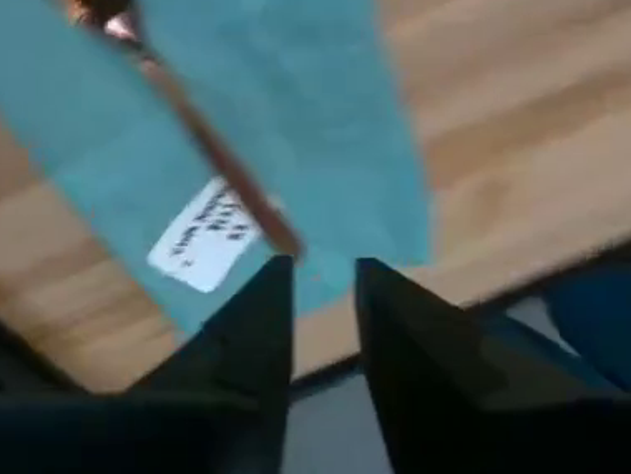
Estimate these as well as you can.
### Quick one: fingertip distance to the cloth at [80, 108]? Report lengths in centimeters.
10.2 centimeters.

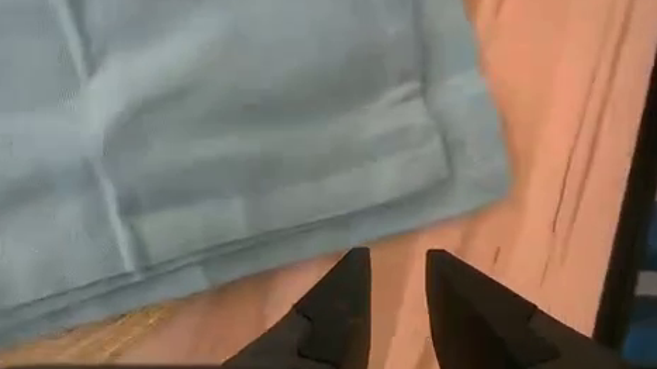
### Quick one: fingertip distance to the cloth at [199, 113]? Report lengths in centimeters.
8.0 centimeters.

